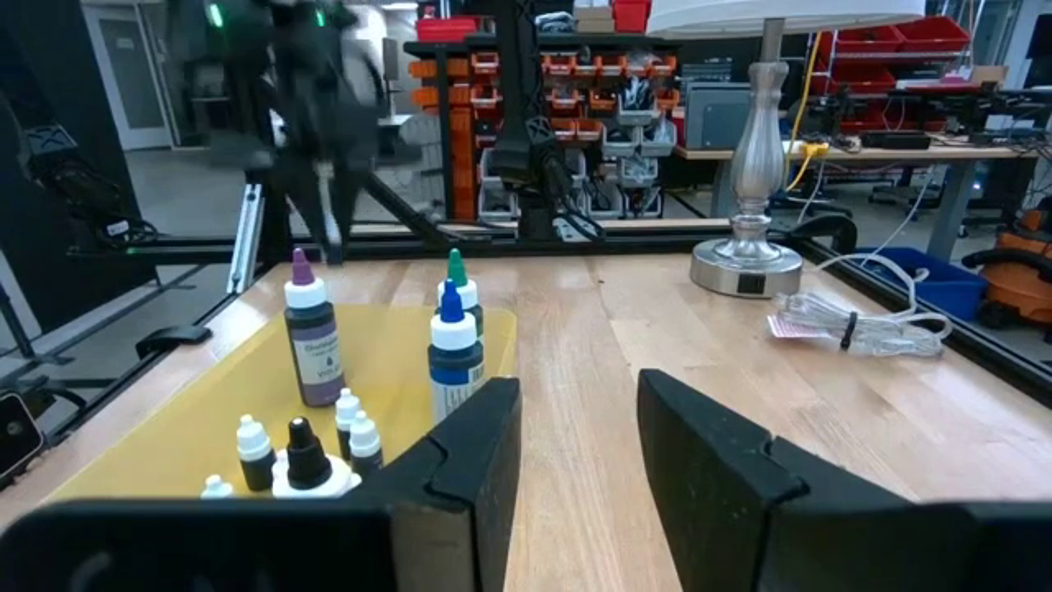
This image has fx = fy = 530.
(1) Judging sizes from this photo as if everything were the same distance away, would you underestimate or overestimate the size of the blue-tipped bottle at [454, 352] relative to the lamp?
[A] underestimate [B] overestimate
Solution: [B] overestimate
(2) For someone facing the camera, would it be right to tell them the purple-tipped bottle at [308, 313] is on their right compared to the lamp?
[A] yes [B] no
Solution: [A] yes
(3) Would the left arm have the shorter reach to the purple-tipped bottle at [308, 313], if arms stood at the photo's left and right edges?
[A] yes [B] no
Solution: [A] yes
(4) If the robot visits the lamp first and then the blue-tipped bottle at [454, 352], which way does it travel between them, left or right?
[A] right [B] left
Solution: [B] left
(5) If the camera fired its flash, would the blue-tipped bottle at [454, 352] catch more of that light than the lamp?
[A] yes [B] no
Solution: [A] yes
